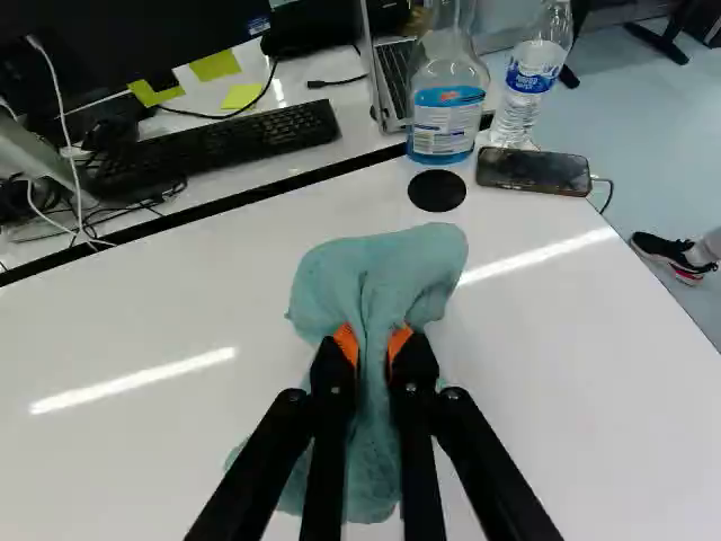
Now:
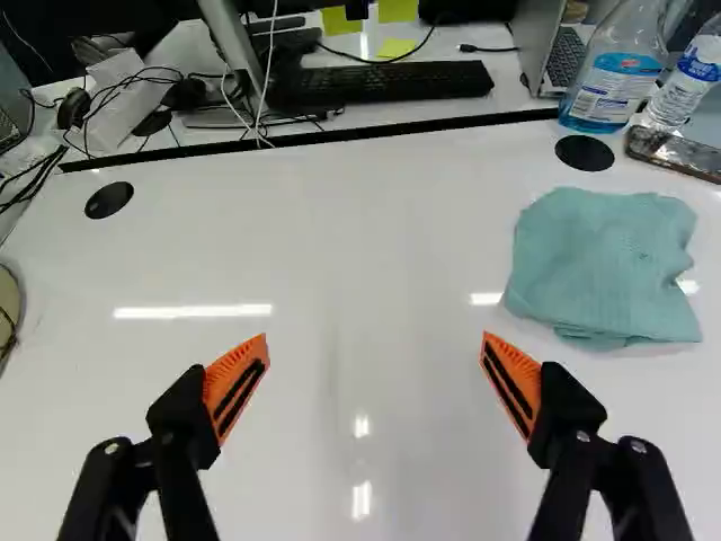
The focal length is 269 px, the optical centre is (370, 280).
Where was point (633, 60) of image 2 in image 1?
[452, 92]
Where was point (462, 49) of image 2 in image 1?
[310, 86]
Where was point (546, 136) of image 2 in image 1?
[399, 177]
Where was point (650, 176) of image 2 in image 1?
[502, 203]
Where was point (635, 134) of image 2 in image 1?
[483, 158]
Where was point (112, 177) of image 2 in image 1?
out of view
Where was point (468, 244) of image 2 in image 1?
hidden
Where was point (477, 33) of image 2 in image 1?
[324, 63]
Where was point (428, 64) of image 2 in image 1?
[270, 115]
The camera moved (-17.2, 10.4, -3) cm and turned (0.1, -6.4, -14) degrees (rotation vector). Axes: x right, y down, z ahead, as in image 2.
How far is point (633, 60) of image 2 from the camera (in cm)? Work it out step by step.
In image 1: (452, 92)
Lens distortion: too large to triangulate
Estimated depth ≈ 36.0 cm
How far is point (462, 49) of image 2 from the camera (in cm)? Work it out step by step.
In image 1: (310, 86)
Lens distortion: small
Without the rotation = (310, 86) rotated by (-0.1, 6.4, 14) degrees = (388, 83)
Parallax in x = 388 − 462 = -74 px
Pixels from centre = 388 − 370 = 18 px
Depth = (focal length × move right − pixels from centre × move ahead) / parallax = (269 × (-17.2) − 18 × (-3)) / (-74) = (-4626.8 − (-54)) / (-74) = -4572.8 / (-74) = 61.8 cm
